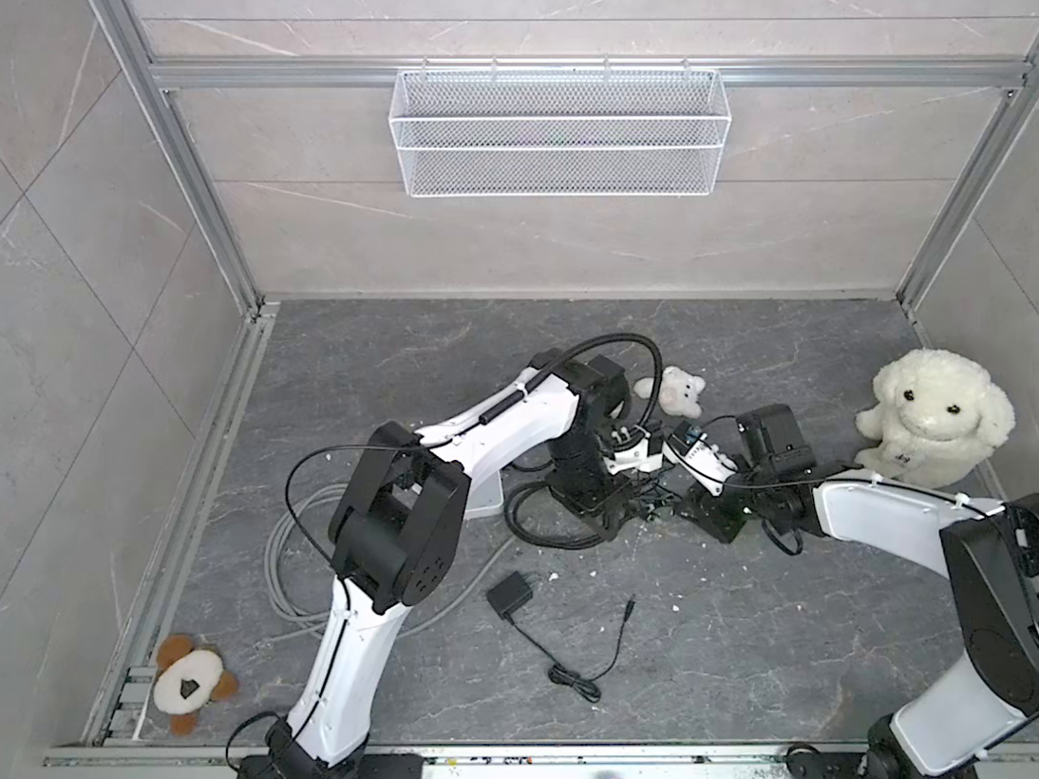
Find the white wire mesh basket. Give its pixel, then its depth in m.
(557, 141), 0.963 m
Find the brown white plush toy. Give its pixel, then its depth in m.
(190, 677), 0.799 m
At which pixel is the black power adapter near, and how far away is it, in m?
(510, 592), 0.875 m
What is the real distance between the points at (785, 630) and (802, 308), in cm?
58.3
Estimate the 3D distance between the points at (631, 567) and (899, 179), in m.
0.73
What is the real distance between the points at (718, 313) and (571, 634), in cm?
61.2
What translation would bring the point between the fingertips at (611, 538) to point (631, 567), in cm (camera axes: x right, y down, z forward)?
3.0, 4.9, 3.7
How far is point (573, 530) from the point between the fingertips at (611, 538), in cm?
8.3
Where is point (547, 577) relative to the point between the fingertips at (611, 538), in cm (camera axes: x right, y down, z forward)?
-8.1, 5.8, 2.7
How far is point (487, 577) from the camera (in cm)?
90.3
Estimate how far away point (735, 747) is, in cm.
78.4
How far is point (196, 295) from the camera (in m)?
1.10
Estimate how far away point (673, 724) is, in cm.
79.7
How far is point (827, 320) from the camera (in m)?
1.21
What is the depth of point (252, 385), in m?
1.12
